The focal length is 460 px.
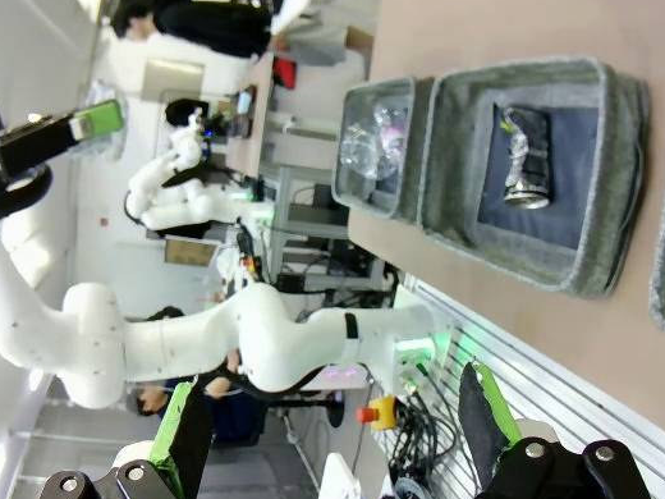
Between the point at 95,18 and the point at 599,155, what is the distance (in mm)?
6212

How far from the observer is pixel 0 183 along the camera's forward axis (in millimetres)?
309

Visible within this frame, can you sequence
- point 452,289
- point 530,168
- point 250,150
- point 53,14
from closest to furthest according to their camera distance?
point 530,168 < point 452,289 < point 250,150 < point 53,14

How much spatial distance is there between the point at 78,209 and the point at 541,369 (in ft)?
17.356

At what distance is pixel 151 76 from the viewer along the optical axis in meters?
5.393

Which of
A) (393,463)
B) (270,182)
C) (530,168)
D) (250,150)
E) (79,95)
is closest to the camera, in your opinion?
(530,168)

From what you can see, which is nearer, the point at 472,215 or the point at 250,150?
the point at 472,215

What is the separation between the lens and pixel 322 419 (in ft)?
12.076

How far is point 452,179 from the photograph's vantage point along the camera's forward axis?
0.628m

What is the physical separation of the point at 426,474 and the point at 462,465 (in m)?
0.124

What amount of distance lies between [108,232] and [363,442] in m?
3.718

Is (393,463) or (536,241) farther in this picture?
(393,463)

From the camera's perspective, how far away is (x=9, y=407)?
288.4 cm

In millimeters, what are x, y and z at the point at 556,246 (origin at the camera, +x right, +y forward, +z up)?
(248, 479, 5)

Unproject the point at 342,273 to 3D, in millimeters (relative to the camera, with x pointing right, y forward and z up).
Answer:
(54, 2624, -132)

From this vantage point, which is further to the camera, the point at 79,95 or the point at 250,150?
the point at 79,95

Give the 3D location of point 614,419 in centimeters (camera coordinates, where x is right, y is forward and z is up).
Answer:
(37.3, 51.2, -21.9)

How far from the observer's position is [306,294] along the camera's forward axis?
8.491 feet

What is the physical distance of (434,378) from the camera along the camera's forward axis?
91.7 cm

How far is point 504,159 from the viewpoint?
568 millimetres

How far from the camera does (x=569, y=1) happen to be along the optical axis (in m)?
0.456

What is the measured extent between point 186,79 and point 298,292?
4231 mm

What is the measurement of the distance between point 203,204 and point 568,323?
2066 millimetres
